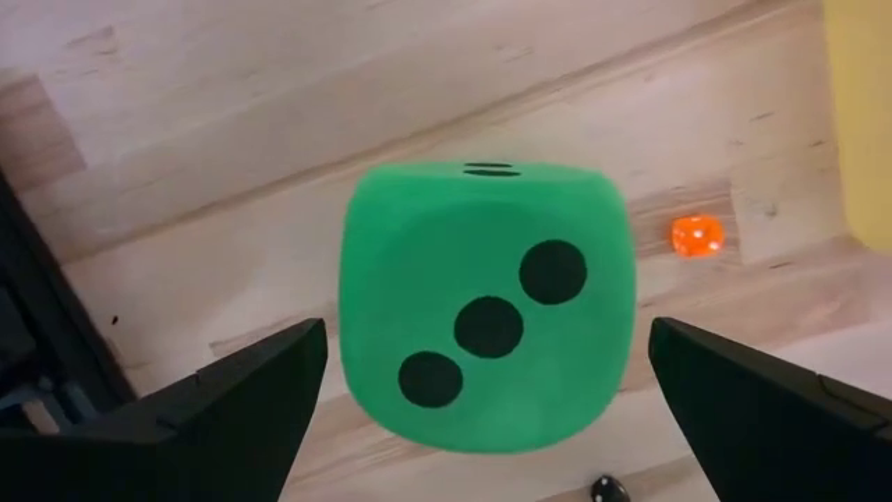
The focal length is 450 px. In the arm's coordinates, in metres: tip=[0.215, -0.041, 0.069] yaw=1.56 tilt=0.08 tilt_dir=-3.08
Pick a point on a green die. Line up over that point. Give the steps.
Green die: at (485, 307)
Spot straight below the gripper: (491, 334)
Error right in the image ≈ -0.002 m
Error up in the image ≈ 0.008 m
Image right, in the arm's axes = (cos(yaw), sin(yaw)) = (cos(1.56), sin(1.56)) = (0.011, 1.000)
Image up, in the arm's axes = (-sin(yaw), cos(yaw)) = (-1.000, 0.011)
Move = error right * image right + error up * image up = -0.002 * (0.011, 1.000) + 0.008 * (-1.000, 0.011) = (-0.008, -0.002) m
Goal = tip + move = (0.215, -0.041) + (-0.008, -0.002) = (0.207, -0.043) m
Distance to move = sqrt((-0.008)^2 + (-0.002)^2) = 0.008 m
Lined up before moving (within 0.02 m)? 0.008 < 0.02, so yes
